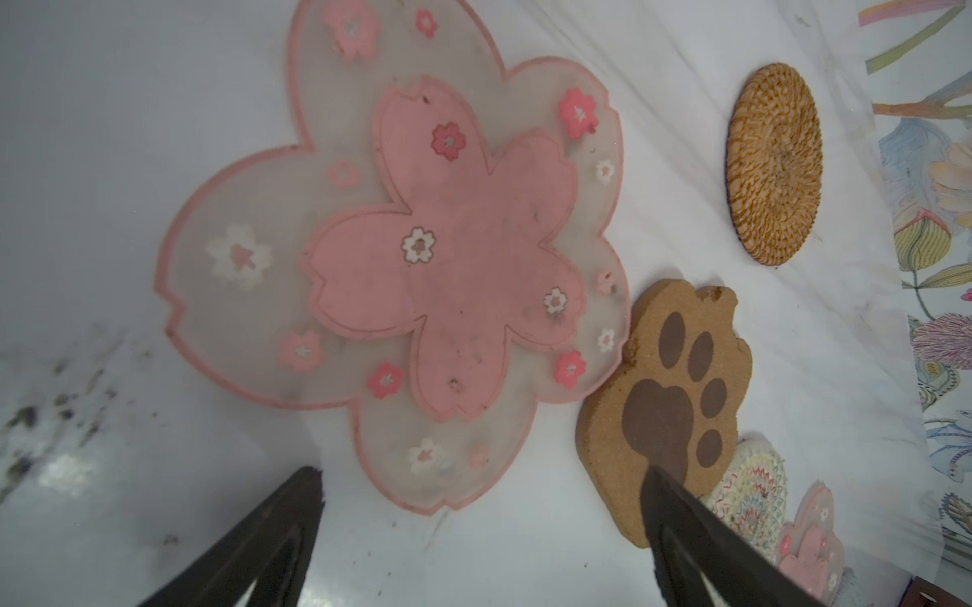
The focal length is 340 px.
Query: Depth to the woven tan round coaster at (774,159), please.
[A] 61.6 centimeters
[B] 19.7 centimeters
[C] 34.8 centimeters
[D] 11.1 centimeters
Result: [B]
Query: Based on this wrist cam shot, is the woven tan round coaster at (774,159) left of where the TCP is now?
[A] No
[B] Yes
Result: [A]
Query: quick check: the translucent pink flower coaster at (393,274) left or right of the tool tip
[A] left
[B] right
Result: [A]
Query: What's the along-axis gap between the gripper tips and the translucent pink flower coaster at (393,274)?
[A] 1.7 centimeters
[B] 3.3 centimeters
[C] 6.6 centimeters
[D] 0.8 centimeters
Result: [B]
Query: Measure how far the woven tan round coaster at (774,159) sits above or below the gripper's centerline in the wrist view.
[A] up 6.6 centimeters
[B] down 6.6 centimeters
Result: [A]
